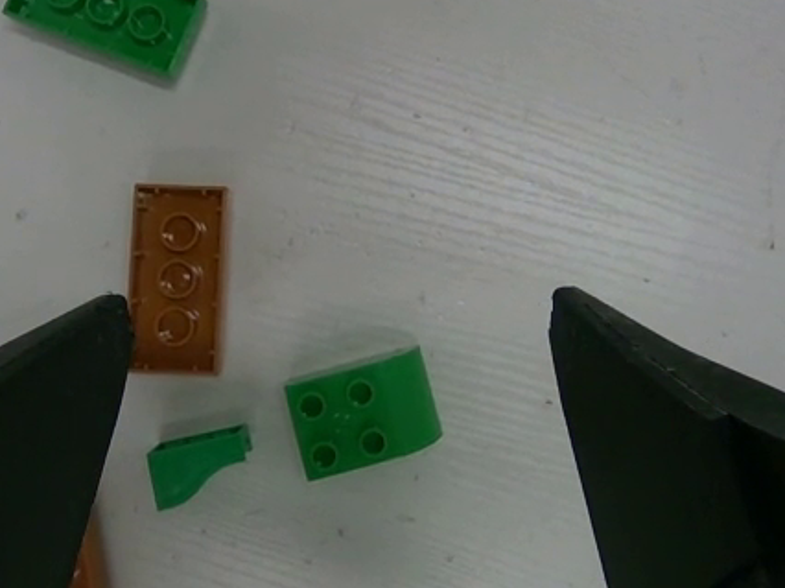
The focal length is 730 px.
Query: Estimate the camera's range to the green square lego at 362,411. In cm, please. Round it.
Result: 23
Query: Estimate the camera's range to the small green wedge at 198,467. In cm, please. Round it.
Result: 24
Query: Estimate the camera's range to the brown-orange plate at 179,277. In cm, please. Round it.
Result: 25
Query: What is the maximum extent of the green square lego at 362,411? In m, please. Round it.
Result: 0.05
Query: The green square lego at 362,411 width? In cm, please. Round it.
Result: 3
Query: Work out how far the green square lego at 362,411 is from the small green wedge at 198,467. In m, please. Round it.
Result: 0.06
